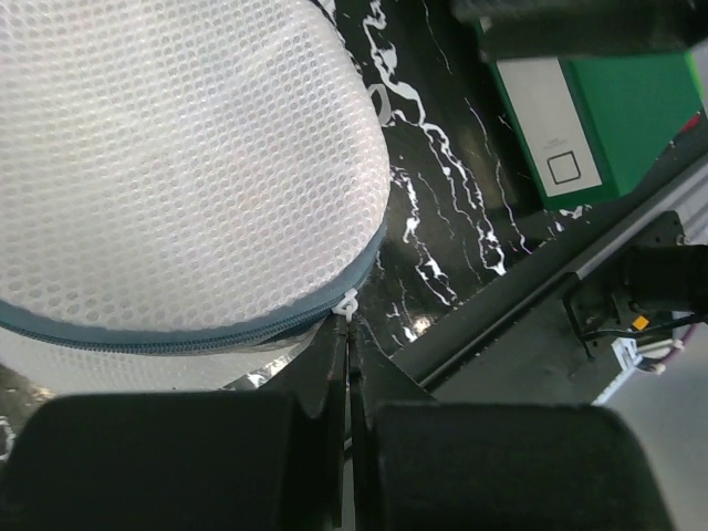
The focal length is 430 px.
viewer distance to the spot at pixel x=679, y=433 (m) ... 0.47
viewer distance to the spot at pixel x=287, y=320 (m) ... 0.13
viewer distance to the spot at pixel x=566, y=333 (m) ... 0.40
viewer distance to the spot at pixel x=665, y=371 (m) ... 0.47
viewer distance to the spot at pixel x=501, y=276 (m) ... 0.38
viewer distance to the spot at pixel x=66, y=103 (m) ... 0.13
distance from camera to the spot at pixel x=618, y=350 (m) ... 0.43
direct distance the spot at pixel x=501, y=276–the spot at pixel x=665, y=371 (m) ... 0.25
